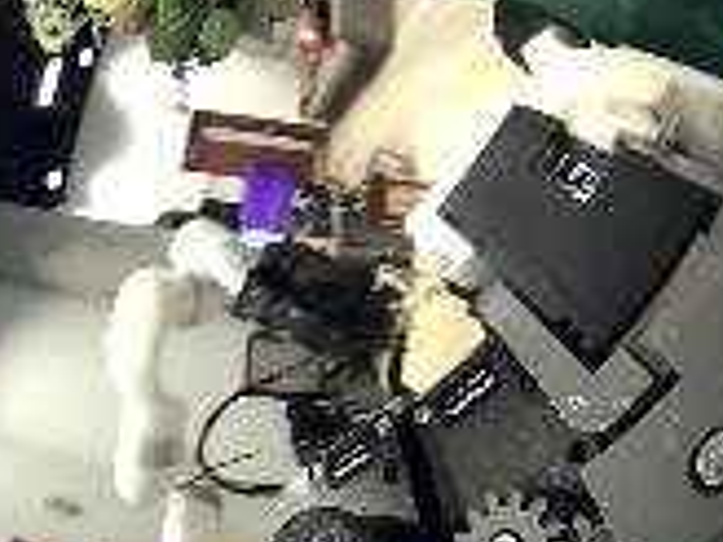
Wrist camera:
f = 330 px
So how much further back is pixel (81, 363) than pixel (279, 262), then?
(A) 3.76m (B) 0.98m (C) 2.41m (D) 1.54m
D
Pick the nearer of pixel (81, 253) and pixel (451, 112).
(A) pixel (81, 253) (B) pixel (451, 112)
B
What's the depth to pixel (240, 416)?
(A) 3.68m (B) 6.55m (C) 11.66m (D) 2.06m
D
